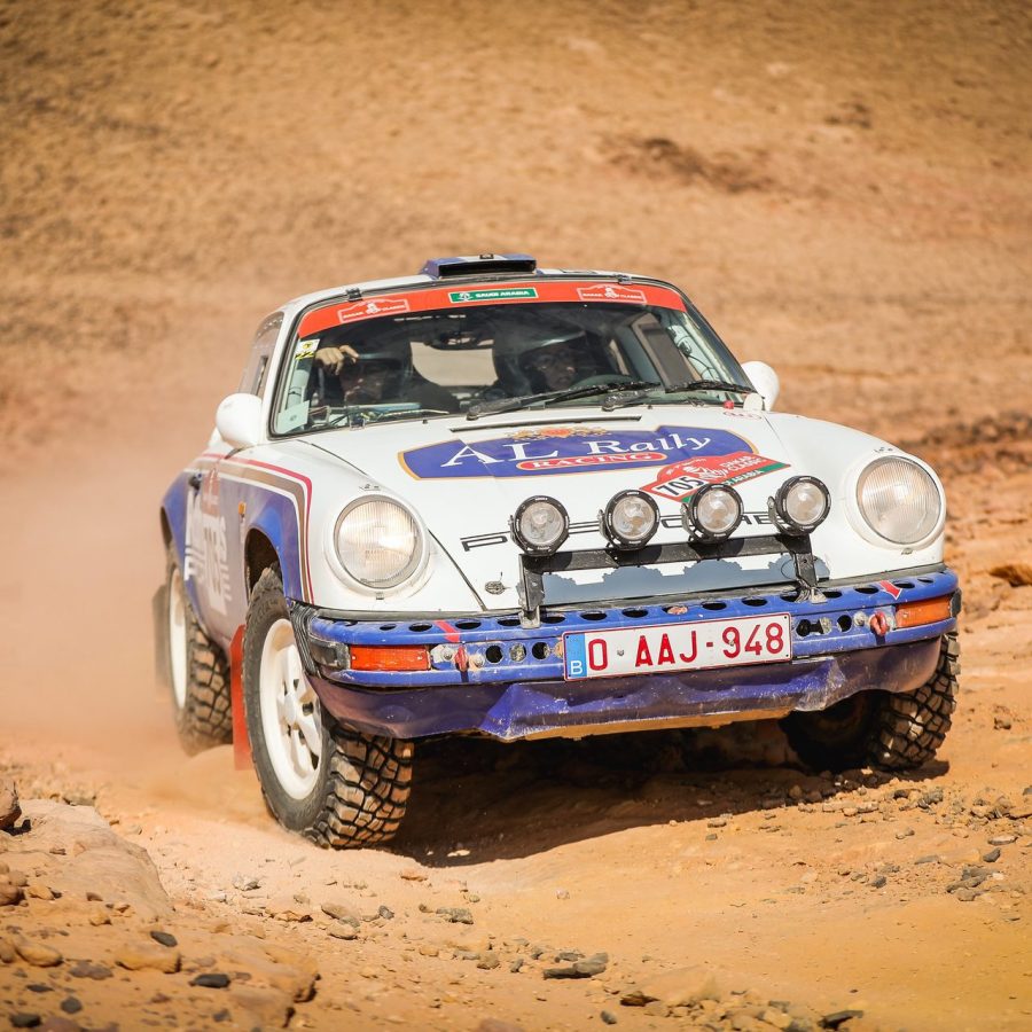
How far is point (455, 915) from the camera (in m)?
9.273
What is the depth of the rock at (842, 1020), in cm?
725.8
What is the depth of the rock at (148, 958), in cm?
732.8
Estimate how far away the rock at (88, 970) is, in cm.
714.1
